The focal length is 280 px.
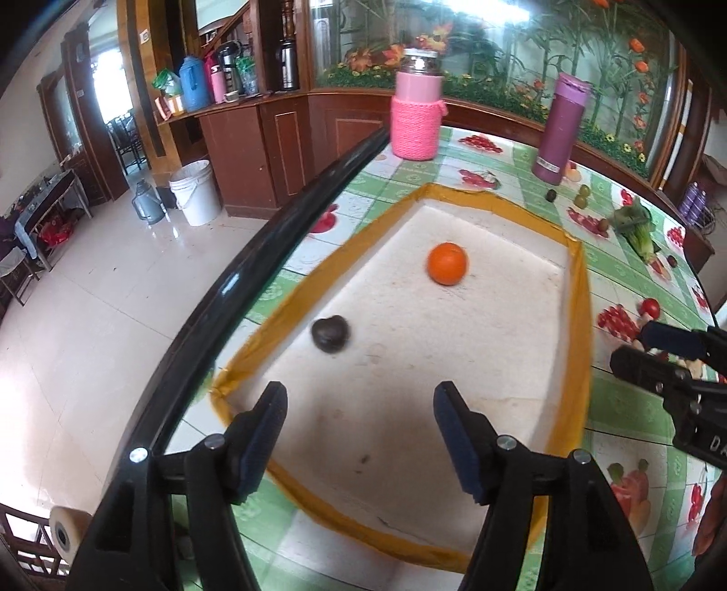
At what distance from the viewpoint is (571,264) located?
0.726 ft

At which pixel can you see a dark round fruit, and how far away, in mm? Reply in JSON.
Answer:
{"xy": [330, 333], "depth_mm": 180}

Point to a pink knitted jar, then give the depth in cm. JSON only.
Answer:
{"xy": [416, 120], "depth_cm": 33.0}

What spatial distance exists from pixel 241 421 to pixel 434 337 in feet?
0.500

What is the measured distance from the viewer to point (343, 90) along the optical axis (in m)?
0.977

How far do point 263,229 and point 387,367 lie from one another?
21.1 centimetres

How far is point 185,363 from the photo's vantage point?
180mm

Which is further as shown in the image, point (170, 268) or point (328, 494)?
point (170, 268)

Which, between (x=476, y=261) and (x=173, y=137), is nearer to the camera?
(x=476, y=261)

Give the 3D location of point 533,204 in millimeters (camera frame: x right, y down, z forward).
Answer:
(253, -158, 327)

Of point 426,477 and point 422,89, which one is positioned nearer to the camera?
point 426,477

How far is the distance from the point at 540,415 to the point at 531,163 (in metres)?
0.514

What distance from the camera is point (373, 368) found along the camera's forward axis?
0.186m

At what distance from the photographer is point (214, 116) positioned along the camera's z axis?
3.350 ft

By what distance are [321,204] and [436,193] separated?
0.422ft

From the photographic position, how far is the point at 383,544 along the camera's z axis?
0.303 feet

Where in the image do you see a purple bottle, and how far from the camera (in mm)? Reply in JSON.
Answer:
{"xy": [560, 129], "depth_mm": 301}

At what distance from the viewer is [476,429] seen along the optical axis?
3.14 inches

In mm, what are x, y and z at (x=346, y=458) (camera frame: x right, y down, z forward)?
(-7, 85, 149)

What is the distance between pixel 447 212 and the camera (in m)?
0.290
